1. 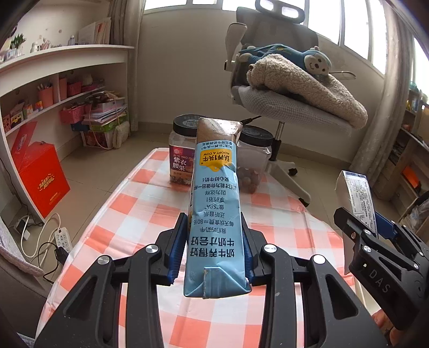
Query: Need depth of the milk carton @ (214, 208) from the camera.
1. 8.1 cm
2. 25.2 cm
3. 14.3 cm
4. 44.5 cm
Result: 1
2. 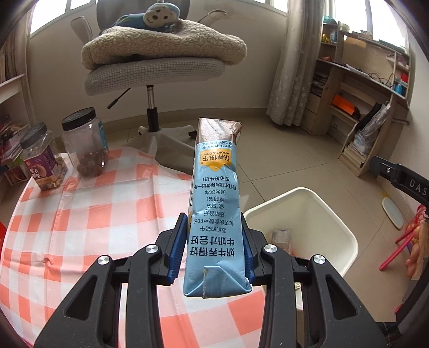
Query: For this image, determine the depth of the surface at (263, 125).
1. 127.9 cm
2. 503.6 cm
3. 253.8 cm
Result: 1
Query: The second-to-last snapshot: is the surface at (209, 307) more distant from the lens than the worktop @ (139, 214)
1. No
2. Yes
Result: 1
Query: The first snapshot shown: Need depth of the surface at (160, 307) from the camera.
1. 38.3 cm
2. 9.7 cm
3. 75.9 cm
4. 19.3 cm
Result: 4
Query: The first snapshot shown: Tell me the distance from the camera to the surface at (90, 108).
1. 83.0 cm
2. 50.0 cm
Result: 1
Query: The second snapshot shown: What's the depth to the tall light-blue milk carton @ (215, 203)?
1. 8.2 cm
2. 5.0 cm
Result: 1
